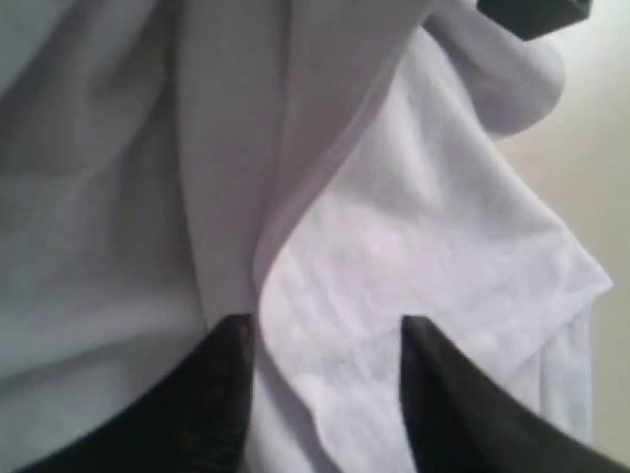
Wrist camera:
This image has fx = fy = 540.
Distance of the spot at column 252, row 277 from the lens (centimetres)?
Roughly 18.3 cm.
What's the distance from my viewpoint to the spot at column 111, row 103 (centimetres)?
I'd estimate 17.2 cm.
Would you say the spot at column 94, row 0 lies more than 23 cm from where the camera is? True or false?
False
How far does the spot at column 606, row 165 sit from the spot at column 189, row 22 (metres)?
I get 0.230 m.
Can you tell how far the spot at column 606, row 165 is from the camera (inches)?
Its depth is about 11.4 in.
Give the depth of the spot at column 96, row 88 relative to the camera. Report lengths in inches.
6.7 in from the camera.
